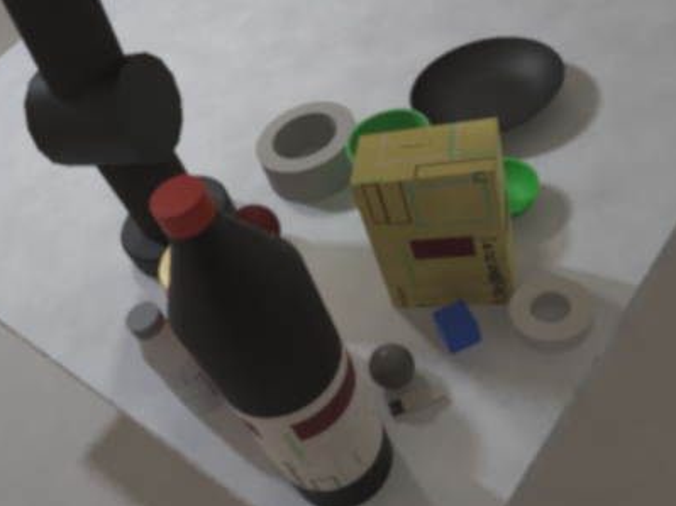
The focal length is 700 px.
Which is nearer in depth, the point at (324, 374) or the USB stick at (417, 400)?
Answer:
Closer: the point at (324, 374)
Which is nearer in depth, the point at (341, 168) or the box at (437, 214)?
Answer:
Closer: the box at (437, 214)
Which is nearer in depth, the bottle at (171, 359) or the point at (210, 225)?
Answer:
Closer: the point at (210, 225)
